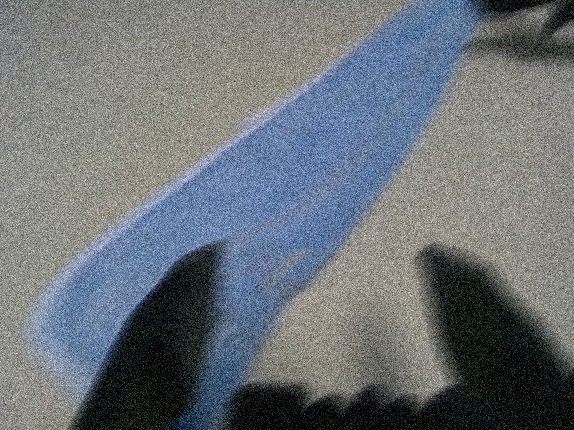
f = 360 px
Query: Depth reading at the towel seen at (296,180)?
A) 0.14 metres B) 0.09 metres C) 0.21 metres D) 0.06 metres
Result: C
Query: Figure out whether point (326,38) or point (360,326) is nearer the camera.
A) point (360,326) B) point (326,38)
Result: A
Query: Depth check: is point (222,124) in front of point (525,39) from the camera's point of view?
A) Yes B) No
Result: A
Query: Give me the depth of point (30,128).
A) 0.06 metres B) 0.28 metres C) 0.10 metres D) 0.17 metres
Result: B
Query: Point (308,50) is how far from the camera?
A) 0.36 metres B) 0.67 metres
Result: A
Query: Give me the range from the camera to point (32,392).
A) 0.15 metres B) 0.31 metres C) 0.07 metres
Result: A
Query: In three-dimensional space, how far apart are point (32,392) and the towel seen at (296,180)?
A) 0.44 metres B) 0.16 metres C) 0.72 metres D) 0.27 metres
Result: B
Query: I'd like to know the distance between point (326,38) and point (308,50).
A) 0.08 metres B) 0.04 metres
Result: B
